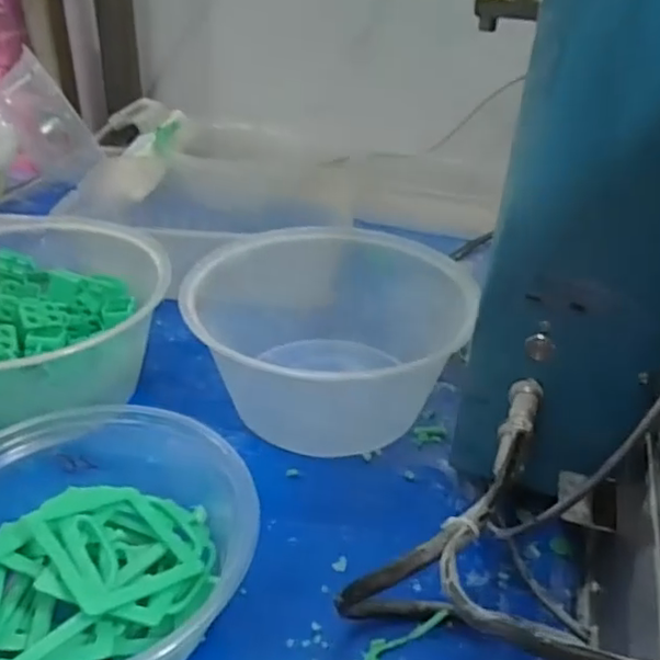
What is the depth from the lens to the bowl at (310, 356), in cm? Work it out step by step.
Opposite edges: (179, 307), (478, 307)
Actual span across the view: about 18.9 cm
Apparent span = 478 - 179 = 299 px
Focal length: about 670 px
Distance = focal length * actual span / apparent span = 670 * 18.9 / 299 = 42.4 cm
